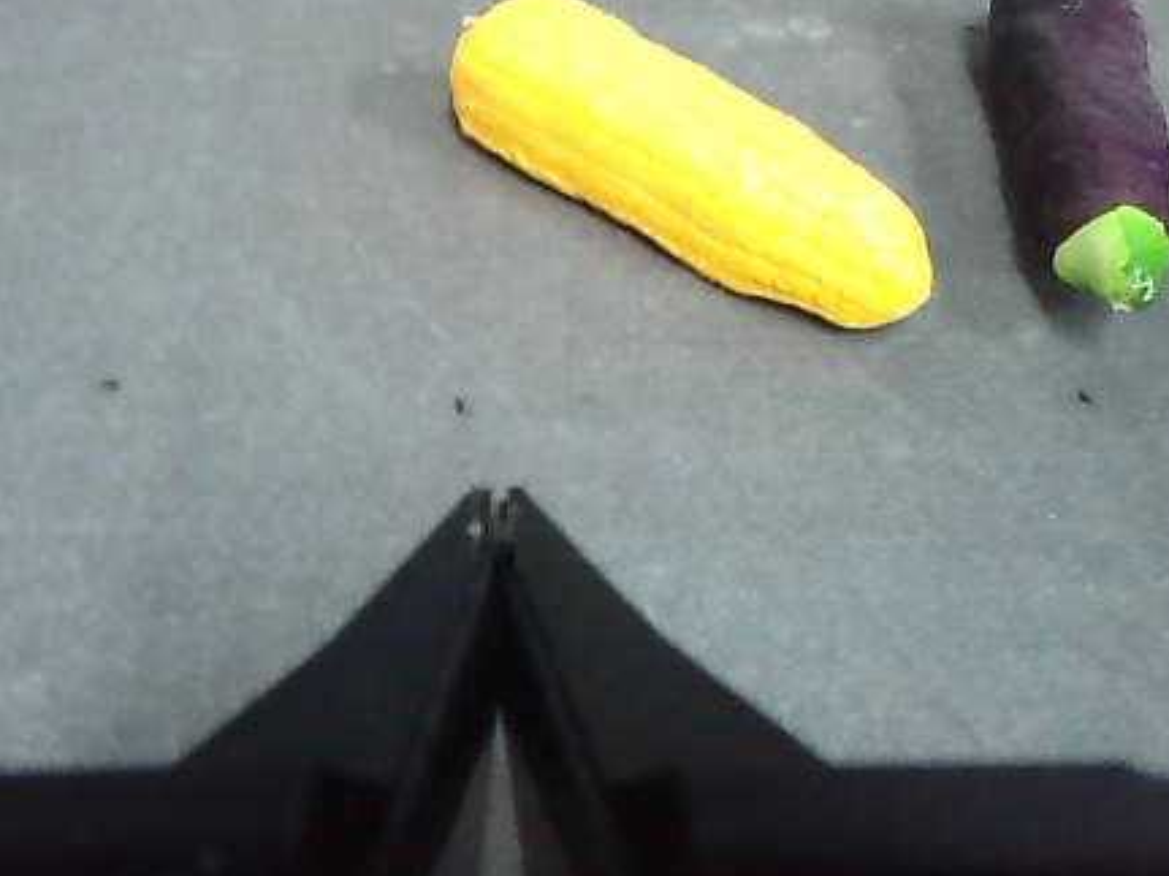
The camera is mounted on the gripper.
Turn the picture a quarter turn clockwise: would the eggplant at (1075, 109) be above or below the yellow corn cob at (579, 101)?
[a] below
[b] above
[a]
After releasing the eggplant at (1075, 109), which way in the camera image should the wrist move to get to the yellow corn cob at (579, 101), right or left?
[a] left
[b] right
[a]
